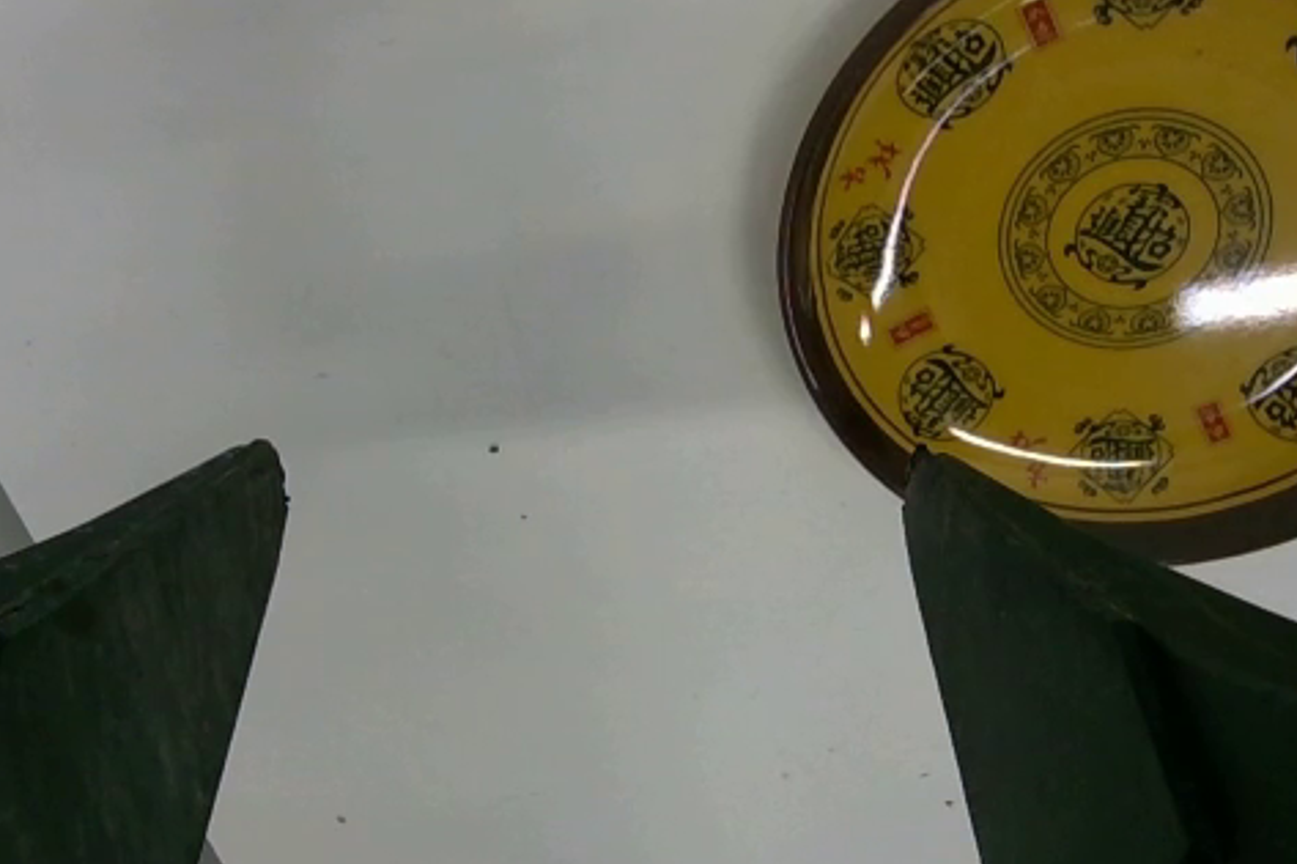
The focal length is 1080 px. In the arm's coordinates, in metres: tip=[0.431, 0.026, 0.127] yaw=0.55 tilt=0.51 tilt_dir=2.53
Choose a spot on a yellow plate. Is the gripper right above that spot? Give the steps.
Yellow plate: at (1144, 212)
Where the gripper would land: (716, 228)
Offset right in the image ≈ 0.093 m
Offset up in the image ≈ 0.010 m
Image right, in the arm's axes = (cos(yaw), sin(yaw)) = (cos(0.55), sin(0.55)) = (0.853, 0.523)
Image up, in the arm's axes = (-sin(yaw), cos(yaw)) = (-0.523, 0.853)
Move = offset right × image right + offset up × image up = 0.093 × (0.853, 0.523) + 0.010 × (-0.523, 0.853) = (0.074, 0.057) m
New position = tip + move = (0.431, 0.026) + (0.074, 0.057) = (0.505, 0.083) m
Distance to move = √(0.074² + 0.057²) = 0.093 m
Lined up (within 0.02 m)? 0.093 ≥ 0.02, so no
